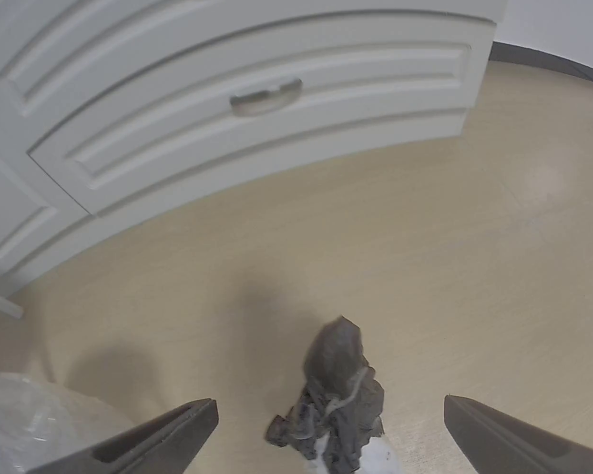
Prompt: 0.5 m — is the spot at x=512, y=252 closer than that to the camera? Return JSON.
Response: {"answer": true}

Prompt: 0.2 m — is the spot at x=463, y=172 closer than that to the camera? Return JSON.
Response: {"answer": false}

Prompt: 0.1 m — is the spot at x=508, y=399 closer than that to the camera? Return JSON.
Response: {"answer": false}

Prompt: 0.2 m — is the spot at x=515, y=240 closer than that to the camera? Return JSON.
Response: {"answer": false}

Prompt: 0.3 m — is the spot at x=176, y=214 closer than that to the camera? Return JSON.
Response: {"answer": false}

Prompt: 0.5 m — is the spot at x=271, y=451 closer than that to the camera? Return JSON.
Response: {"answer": true}

